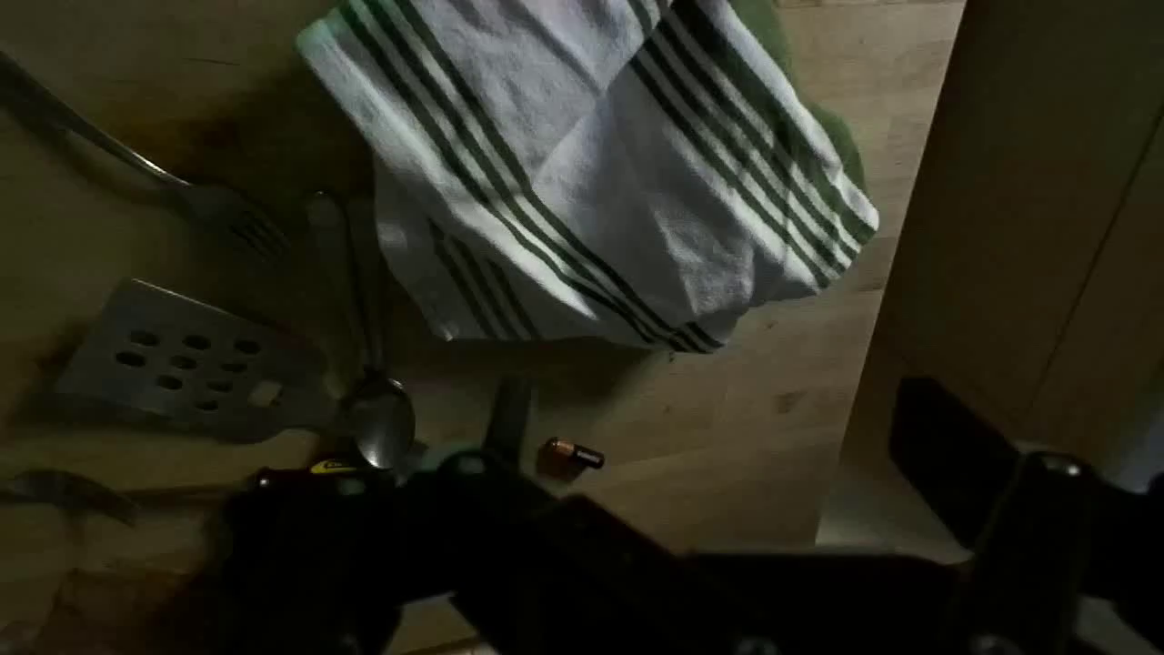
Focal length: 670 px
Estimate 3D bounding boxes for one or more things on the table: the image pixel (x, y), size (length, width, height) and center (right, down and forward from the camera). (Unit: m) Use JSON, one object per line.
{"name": "metal slotted spatula", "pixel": [151, 348], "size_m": [0.148, 0.088, 0.020], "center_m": [-0.225, 0.034, 0.419]}

